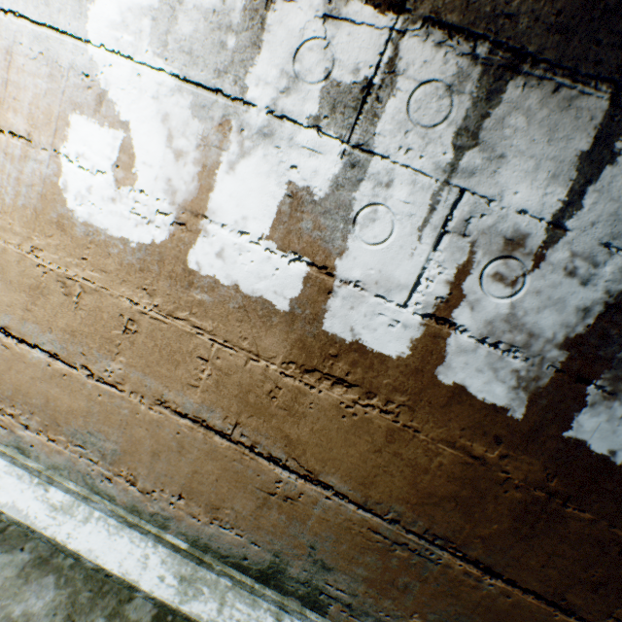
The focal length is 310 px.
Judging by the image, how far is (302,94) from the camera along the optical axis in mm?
842

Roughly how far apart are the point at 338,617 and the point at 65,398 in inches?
48.0

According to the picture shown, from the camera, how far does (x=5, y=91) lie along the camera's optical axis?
979 millimetres

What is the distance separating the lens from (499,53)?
0.76m

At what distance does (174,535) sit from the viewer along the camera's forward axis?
1.12m

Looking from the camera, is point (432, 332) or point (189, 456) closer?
point (432, 332)

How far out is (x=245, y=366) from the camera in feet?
3.23

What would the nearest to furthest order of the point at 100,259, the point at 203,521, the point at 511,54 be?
1. the point at 511,54
2. the point at 100,259
3. the point at 203,521

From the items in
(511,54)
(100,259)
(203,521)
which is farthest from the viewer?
(203,521)

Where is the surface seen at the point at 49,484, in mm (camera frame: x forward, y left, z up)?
(1155, 973, -644)

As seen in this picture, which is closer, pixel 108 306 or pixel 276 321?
pixel 276 321

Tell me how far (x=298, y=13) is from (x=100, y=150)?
0.69m

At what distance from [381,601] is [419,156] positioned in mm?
1382

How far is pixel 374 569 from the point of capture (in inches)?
39.9

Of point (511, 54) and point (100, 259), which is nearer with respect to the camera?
point (511, 54)

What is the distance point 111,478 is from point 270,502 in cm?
60

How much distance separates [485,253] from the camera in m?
0.83

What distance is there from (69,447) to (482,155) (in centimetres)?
164

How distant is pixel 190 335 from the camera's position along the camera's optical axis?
3.28ft

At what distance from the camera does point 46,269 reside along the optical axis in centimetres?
105

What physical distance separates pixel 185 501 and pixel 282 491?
0.36 m

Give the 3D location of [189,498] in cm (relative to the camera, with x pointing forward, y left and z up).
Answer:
(109, 43, -66)

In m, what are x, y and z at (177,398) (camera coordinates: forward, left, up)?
(1.04, 0.45, -0.29)
